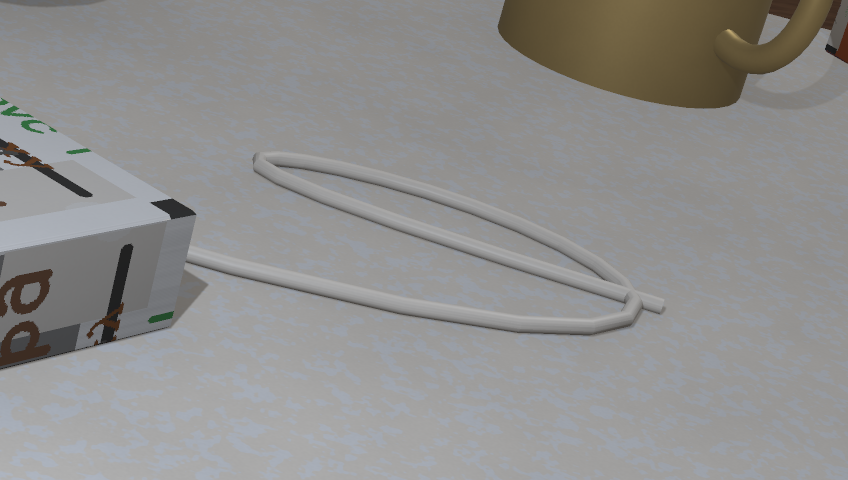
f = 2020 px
From where the picture was taken, the surface at column 275, row 333 is about forty-four centimetres away.
The distance from the camera to the surface at column 510, row 2 is seventy-one centimetres.
The nearer to the camera, of the surface at column 747, row 15 and the surface at column 249, row 325, is the surface at column 249, row 325.
Along the camera's viewing axis, the surface at column 588, row 37 is sixty-eight centimetres out.
Comparing how far the surface at column 117, row 289 and the surface at column 645, row 75 are from the camera, the nearer is the surface at column 117, row 289.
Measured in 3D, the distance from the surface at column 588, row 37 to the surface at column 275, row 333 is twenty-seven centimetres.
The actual distance between the surface at column 747, row 15 and the surface at column 249, row 325 is close to thirty centimetres.
